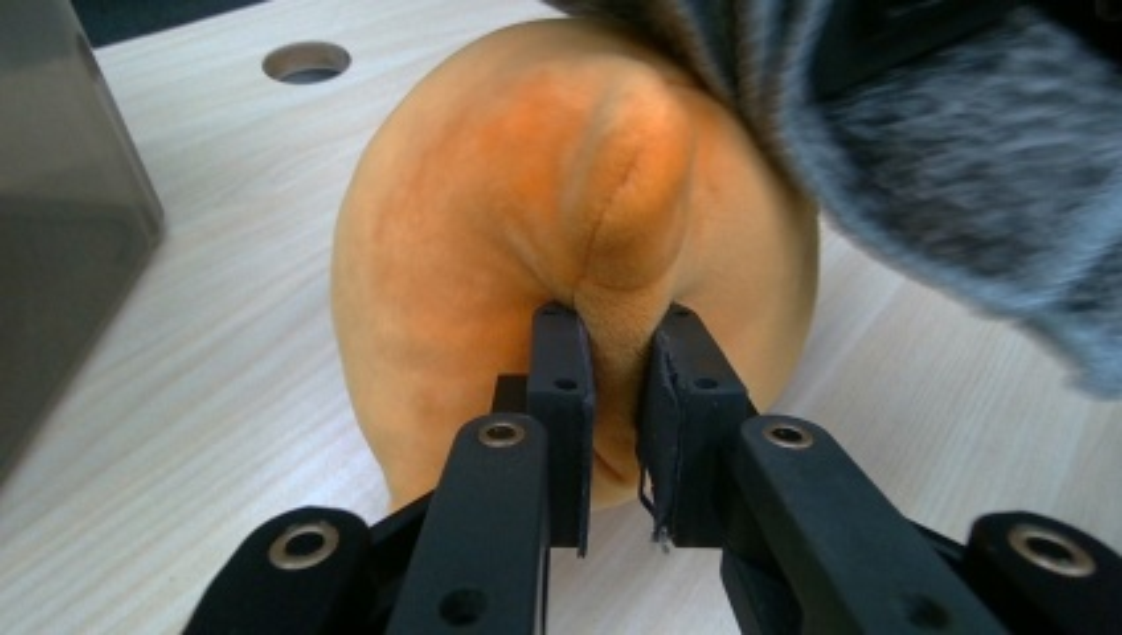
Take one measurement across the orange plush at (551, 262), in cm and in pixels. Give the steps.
Real size: about 9.9 cm
Edge pixels: (334, 265), (815, 259)
Apparent size = sqrt((815 - 334)^2 + (265 - 259)^2) = 481 px
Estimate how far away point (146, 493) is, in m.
0.177
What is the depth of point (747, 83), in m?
0.106
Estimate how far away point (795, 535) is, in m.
0.056
